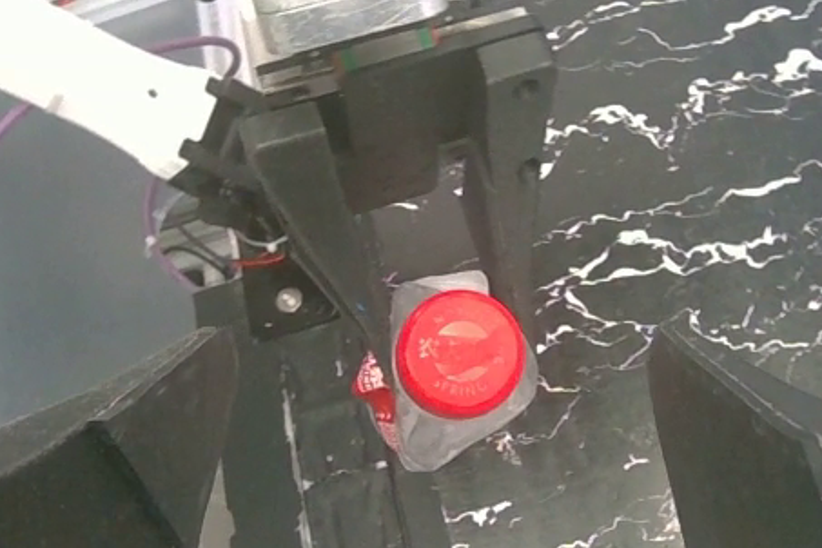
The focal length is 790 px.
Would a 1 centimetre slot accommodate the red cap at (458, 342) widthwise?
no
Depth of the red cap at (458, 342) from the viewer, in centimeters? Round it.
I'd say 19 centimetres.
